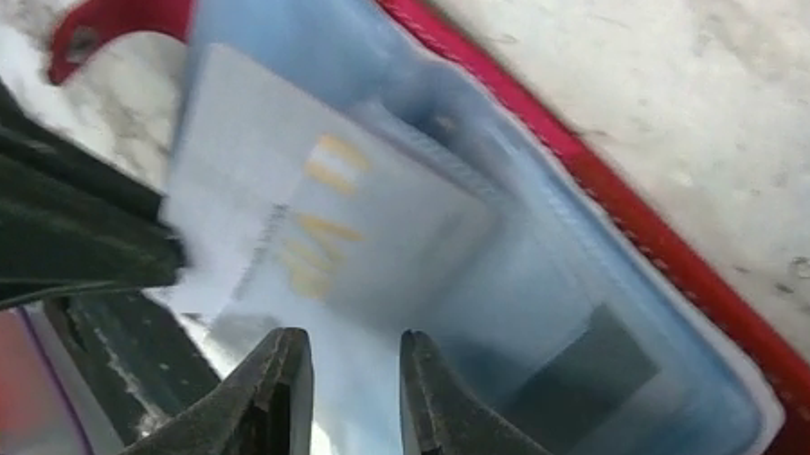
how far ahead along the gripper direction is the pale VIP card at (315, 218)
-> 1.7 centimetres.
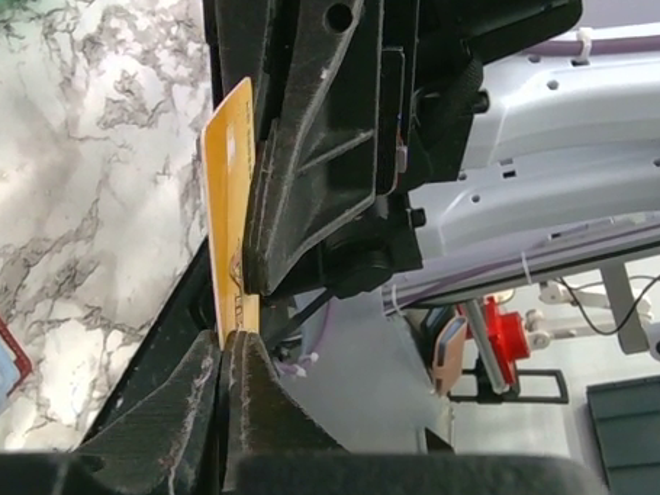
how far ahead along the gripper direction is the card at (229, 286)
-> 1.0 centimetres.
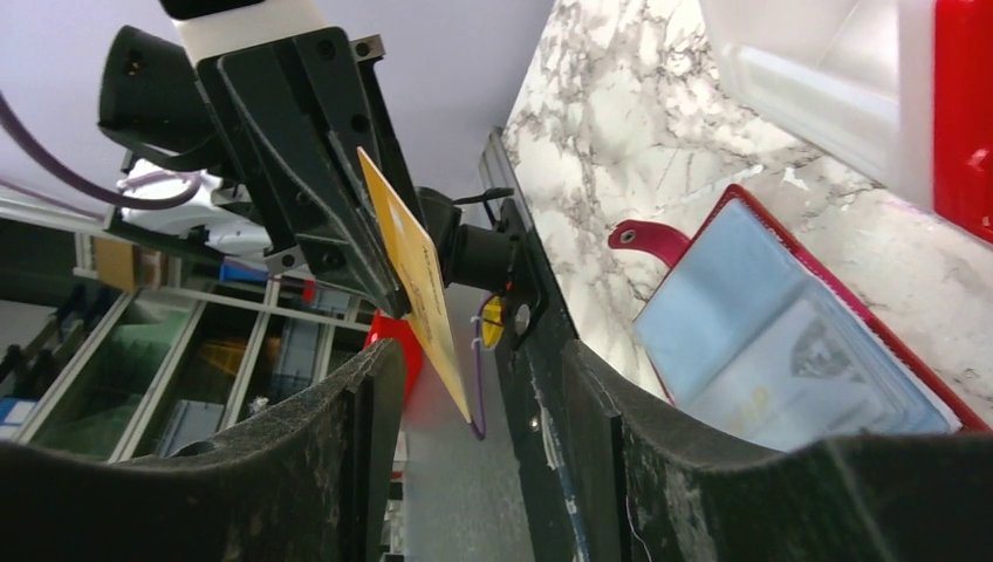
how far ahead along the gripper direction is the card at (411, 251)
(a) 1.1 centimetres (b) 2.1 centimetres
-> (b)
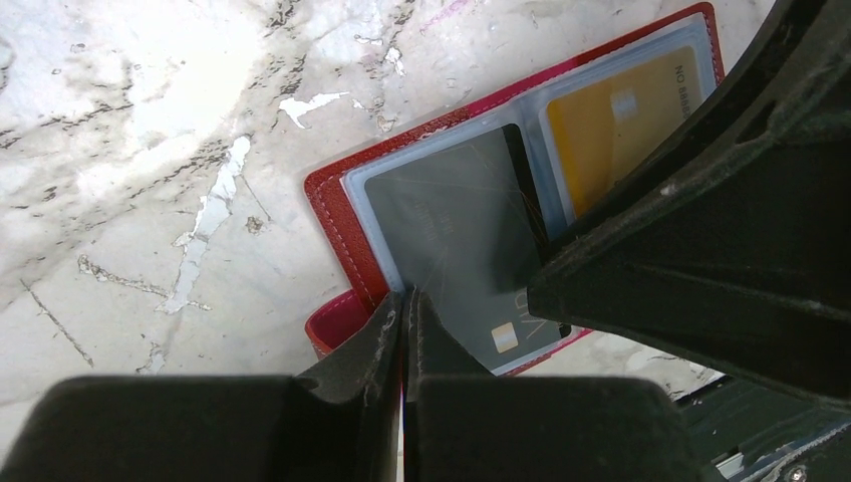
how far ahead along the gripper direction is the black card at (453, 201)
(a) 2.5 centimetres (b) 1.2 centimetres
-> (a)
